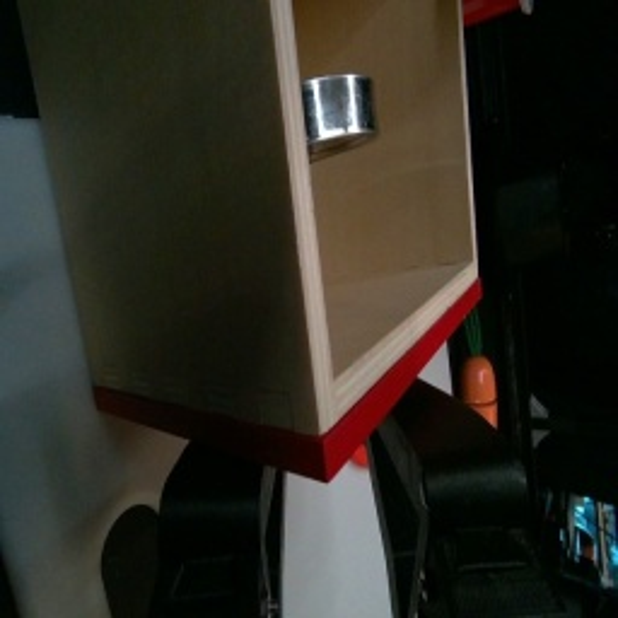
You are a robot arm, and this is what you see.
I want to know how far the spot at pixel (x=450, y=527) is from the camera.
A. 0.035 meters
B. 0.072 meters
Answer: B. 0.072 meters
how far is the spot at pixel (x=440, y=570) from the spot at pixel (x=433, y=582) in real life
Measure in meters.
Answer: 0.003 meters
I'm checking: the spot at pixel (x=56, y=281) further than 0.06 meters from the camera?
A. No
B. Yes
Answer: B. Yes
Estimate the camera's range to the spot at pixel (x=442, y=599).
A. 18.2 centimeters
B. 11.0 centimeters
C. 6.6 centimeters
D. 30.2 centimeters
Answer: C. 6.6 centimeters
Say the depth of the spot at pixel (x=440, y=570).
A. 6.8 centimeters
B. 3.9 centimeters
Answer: A. 6.8 centimeters
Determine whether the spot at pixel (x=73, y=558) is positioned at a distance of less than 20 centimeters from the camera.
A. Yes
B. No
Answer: A. Yes
